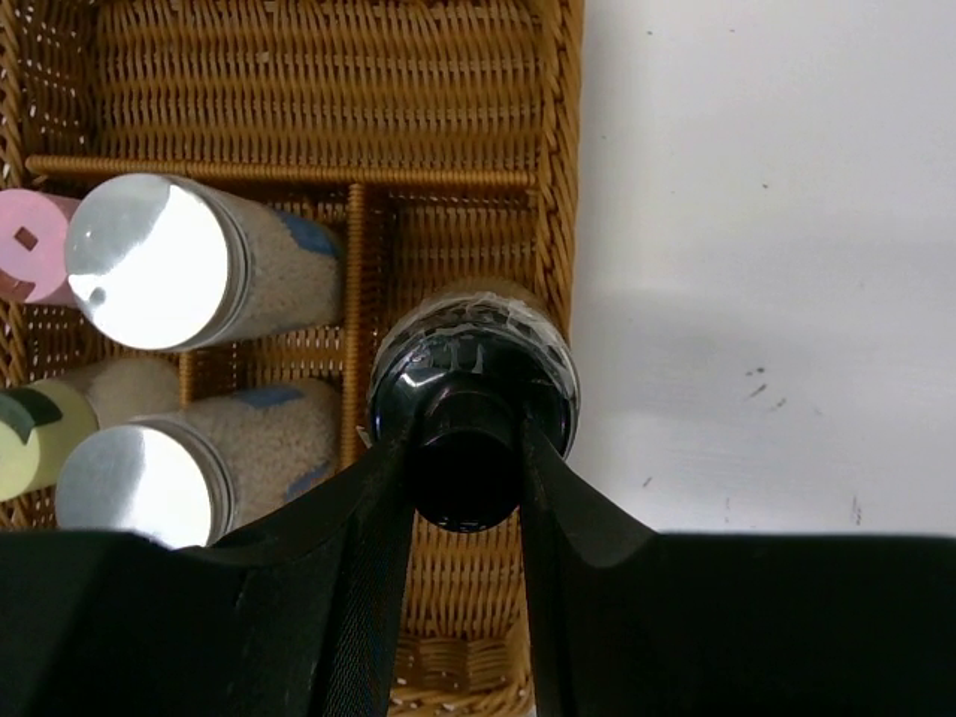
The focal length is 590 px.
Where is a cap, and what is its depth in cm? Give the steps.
Pixel: (144, 477)
Endpoints: (64, 464), (229, 494)
Size in pixels = sqrt((229 - 64)^2 + (494 - 464)^2) = 168 px
Actual size ≈ 5.4 cm
Depth = focal length * actual size / size in pixels = 590 * 5.4 / 168 = 19.0 cm
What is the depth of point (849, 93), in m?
0.315
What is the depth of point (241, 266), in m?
0.194
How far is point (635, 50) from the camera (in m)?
0.322
